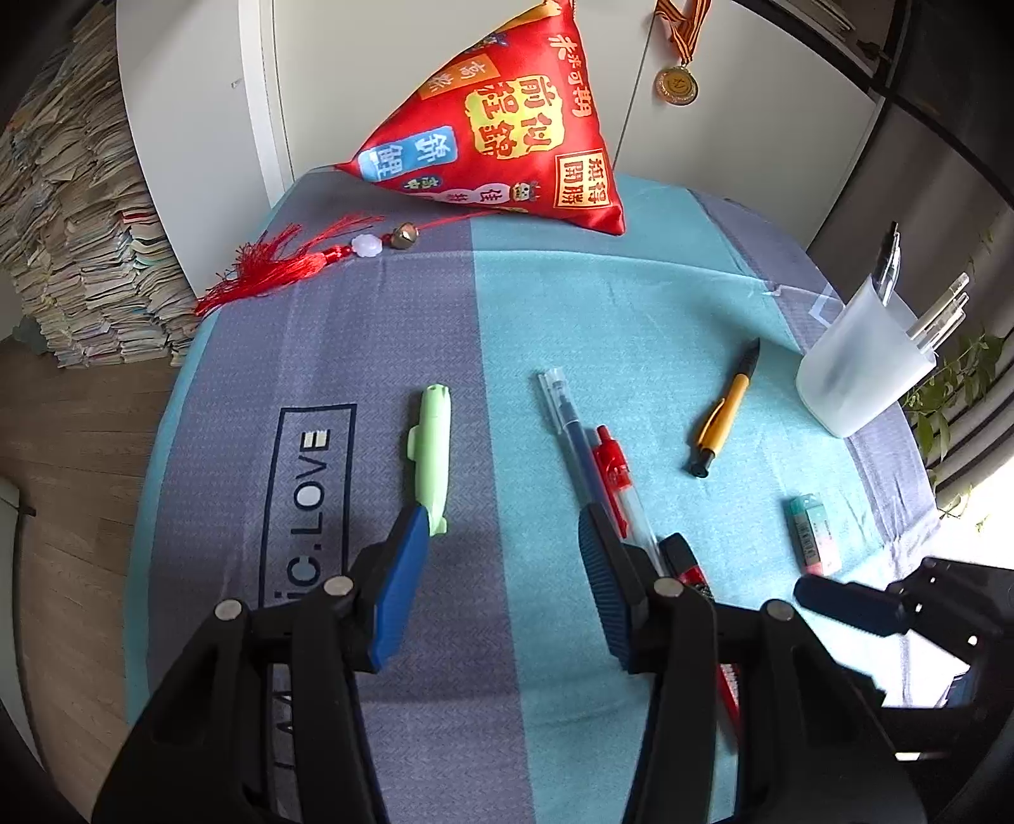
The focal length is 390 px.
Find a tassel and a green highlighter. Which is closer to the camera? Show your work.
Tassel: pixel (262, 270), depth ≈ 21.0 cm
Green highlighter: pixel (431, 436), depth ≈ 16.1 cm
Depths: 16.1 < 21.0
Closer to the camera: green highlighter
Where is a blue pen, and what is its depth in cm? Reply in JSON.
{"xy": [571, 433], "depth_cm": 17.7}
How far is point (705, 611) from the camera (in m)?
0.07
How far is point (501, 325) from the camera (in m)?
0.21
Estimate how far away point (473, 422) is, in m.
0.18
